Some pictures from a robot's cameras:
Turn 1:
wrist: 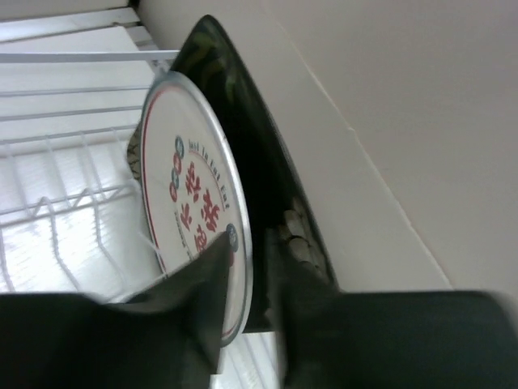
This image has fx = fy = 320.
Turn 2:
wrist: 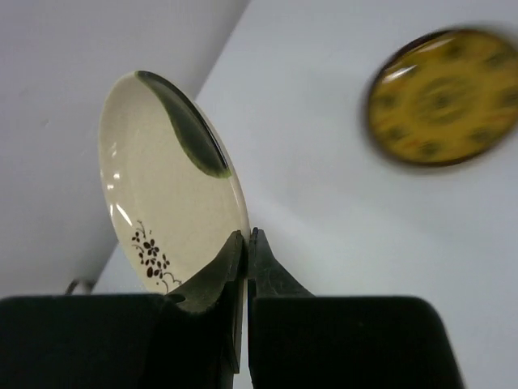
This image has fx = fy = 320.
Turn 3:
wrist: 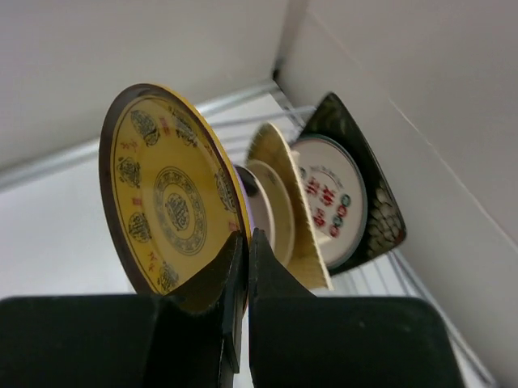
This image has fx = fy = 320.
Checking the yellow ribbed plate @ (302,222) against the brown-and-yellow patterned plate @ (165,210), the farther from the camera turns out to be the yellow ribbed plate.
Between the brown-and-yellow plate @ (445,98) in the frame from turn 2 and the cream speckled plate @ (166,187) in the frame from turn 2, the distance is 28.5 cm.
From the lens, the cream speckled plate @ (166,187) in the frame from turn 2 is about 18.5 cm away.
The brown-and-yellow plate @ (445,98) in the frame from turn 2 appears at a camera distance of 31.3 cm.
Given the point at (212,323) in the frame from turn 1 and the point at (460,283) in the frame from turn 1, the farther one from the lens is the point at (460,283) in the frame from turn 1.
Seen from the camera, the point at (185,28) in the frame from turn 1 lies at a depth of 40.3 cm.
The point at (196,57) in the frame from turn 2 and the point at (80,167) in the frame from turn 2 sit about 28.5 cm from each other.
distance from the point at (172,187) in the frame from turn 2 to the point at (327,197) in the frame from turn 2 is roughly 22.3 cm
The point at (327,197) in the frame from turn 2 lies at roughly 36.5 cm from the camera.
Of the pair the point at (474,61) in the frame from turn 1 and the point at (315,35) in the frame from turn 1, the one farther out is the point at (315,35) in the frame from turn 1.
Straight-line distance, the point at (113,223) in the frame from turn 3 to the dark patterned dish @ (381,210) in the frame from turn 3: 26.5 cm.
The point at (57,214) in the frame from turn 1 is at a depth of 30.0 cm.
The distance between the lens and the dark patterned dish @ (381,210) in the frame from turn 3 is 34.8 cm.
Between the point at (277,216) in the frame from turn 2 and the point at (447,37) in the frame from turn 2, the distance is 26.3 cm.
